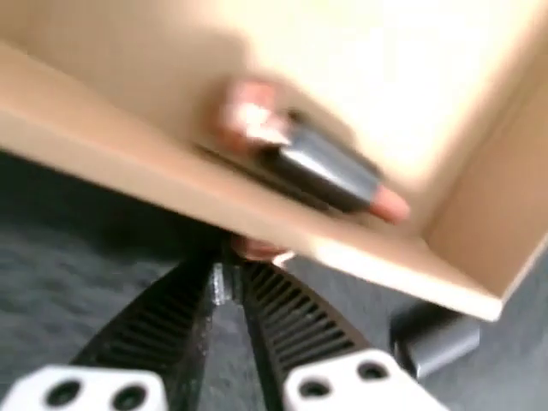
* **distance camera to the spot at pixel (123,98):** 11.2 centimetres
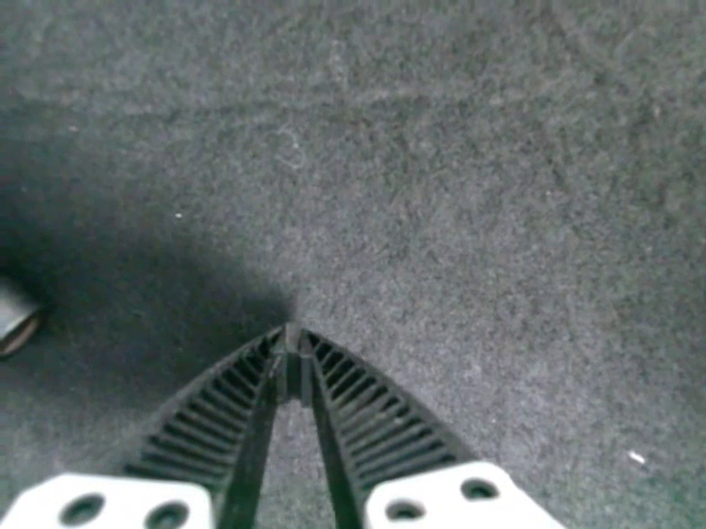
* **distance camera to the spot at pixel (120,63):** 11.1 centimetres
